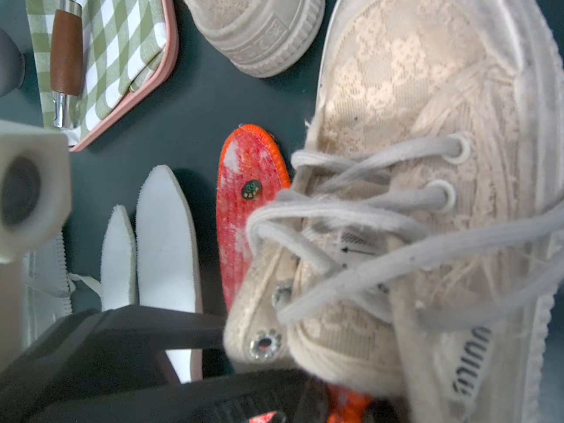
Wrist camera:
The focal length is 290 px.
Camera distance of the spot at pixel (513, 143)? (in millimeters) 73
Which is further off, the spot at pixel (422, 137) or the spot at pixel (213, 20)? spot at pixel (213, 20)
Let me check the distance from the spot at pixel (468, 228) to the spot at pixel (422, 137). (in millimeters) 29
For this image, determine the depth of the spot at pixel (466, 35). (in millimeters) 84
Camera-to-spot at pixel (353, 110) range? (in millimeters) 112
Looking at this photo, is the spot at pixel (468, 228) or the spot at pixel (50, 270) farther from where the picture was taken? spot at pixel (50, 270)
Find the real distance, not the image one, between the spot at pixel (353, 110) and the spot at pixel (50, 270). (in millimeters) 421
